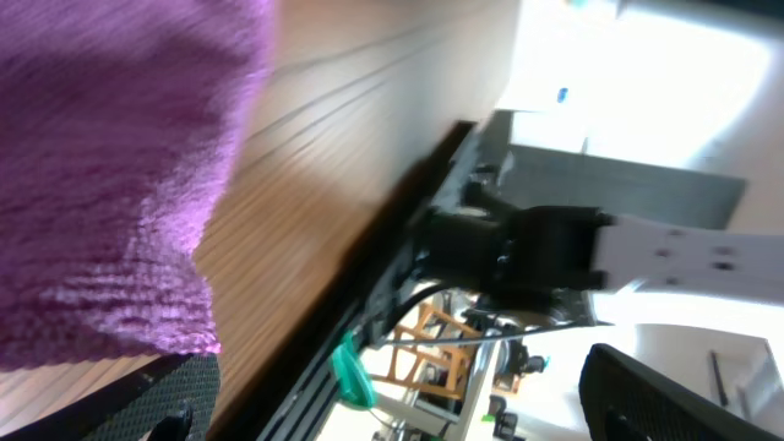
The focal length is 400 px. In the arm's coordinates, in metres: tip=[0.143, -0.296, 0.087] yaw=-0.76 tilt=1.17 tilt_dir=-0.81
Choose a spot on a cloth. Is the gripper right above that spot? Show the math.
Cloth: pixel (131, 74)
Going straight down, the gripper lands at: (103, 260)
Error right in the image ~ 0.025 m
Error up in the image ~ 0.056 m
Image right, in the arm's axes = (cos(yaw), sin(yaw)) = (cos(-0.76), sin(-0.76)) = (0.725, -0.689)
Image up, in the arm's axes = (-sin(yaw), cos(yaw)) = (0.689, 0.725)
Move = error right * image right + error up * image up = 0.025 * (0.725, -0.689) + 0.056 * (0.689, 0.725) = (0.057, 0.023) m
New position = tip + move = (0.143, -0.296) + (0.057, 0.023) = (0.200, -0.273) m
Length of the move = sqrt(0.057**2 + 0.023**2) = 0.061 m
Lined up (within 0.02 m)? 0.061 >= 0.02, so no
